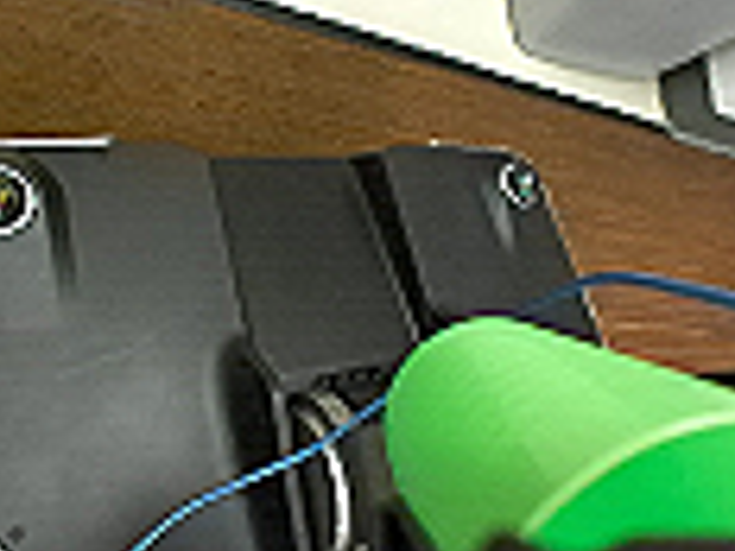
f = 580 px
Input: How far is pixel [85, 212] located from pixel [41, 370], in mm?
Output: 125 mm
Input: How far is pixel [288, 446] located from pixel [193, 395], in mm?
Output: 87 mm
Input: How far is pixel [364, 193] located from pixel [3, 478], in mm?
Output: 416 mm
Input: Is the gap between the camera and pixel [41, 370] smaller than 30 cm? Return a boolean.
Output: false
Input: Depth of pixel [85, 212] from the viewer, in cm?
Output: 42.8 cm
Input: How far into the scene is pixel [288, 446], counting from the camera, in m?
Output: 0.386 m
